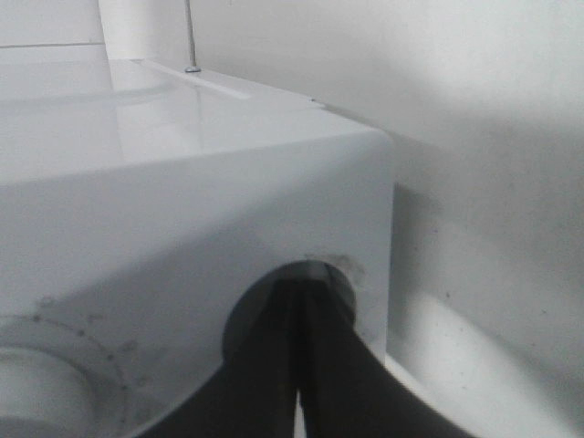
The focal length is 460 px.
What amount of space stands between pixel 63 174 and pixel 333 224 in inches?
2.23

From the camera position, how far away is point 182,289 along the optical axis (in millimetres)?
93

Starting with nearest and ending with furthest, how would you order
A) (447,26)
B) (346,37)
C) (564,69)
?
(564,69), (447,26), (346,37)

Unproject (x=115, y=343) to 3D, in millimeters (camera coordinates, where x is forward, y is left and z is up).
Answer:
(90, 35, -28)

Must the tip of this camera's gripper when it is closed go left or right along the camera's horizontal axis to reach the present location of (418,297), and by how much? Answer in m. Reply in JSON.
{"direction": "right", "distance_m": 0.038}

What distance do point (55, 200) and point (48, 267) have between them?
0.041 ft

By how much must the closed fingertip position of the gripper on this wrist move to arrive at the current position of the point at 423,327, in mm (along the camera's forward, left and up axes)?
(17, -39, -6)

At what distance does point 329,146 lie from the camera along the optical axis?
9.9 cm

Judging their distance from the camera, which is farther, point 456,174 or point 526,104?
point 456,174

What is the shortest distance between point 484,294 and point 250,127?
70mm

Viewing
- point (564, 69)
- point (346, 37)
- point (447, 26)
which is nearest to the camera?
point (564, 69)

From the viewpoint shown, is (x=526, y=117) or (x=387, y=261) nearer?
(x=526, y=117)

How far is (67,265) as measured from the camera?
82 millimetres

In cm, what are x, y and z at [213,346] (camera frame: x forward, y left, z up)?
(10.1, 1.7, -3.2)

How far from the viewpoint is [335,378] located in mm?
77

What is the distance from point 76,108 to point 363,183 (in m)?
0.089

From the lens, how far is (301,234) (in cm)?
10.3

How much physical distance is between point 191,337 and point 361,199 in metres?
0.049

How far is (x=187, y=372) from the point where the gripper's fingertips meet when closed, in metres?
0.031

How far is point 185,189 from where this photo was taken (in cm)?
8.7

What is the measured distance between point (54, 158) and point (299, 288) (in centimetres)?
5.8

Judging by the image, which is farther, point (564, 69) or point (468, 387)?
point (468, 387)

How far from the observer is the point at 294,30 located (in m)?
0.180

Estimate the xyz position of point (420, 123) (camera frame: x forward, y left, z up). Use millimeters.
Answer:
(123, -34, 21)

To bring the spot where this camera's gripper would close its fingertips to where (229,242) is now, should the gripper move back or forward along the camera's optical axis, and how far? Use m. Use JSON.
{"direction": "back", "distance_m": 0.025}

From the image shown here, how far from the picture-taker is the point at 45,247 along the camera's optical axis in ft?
0.261

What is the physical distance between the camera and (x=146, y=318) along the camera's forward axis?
0.301 ft
